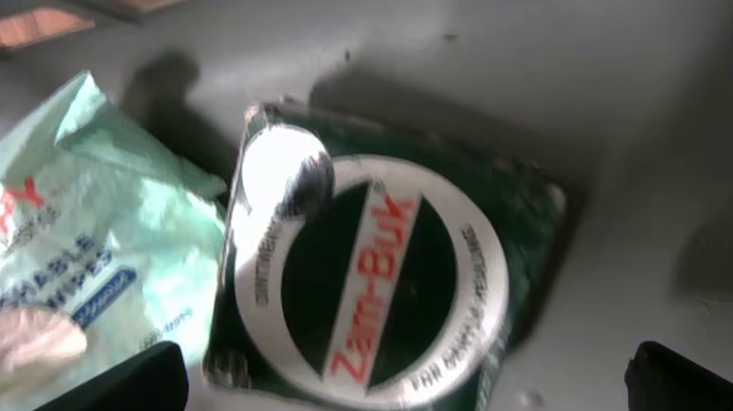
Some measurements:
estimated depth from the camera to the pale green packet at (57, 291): 11.1 cm
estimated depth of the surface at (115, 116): 11.2 cm
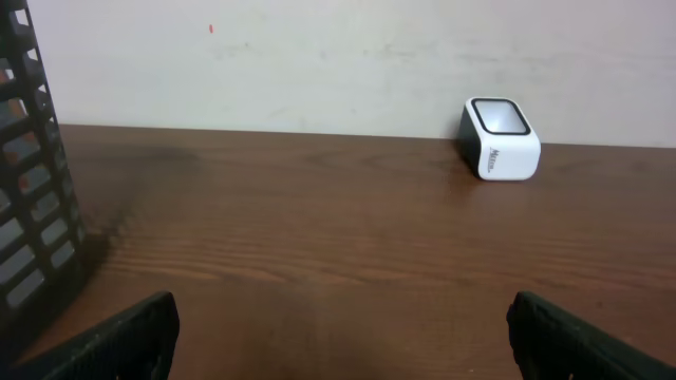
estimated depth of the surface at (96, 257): 34.3 cm
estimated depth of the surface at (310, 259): 35.2 cm
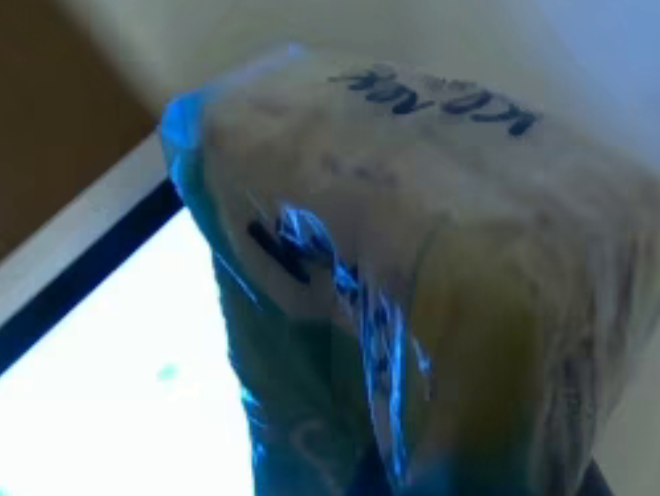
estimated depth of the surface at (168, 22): 24.7 cm
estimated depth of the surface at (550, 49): 18.8 cm
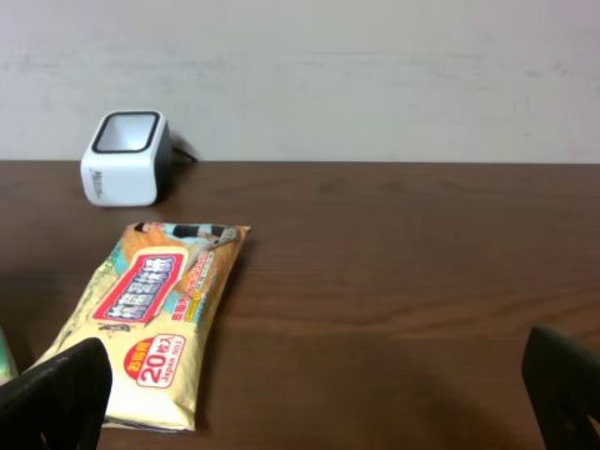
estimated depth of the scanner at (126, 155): 47.5 cm
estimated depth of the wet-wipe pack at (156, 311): 28.7 cm
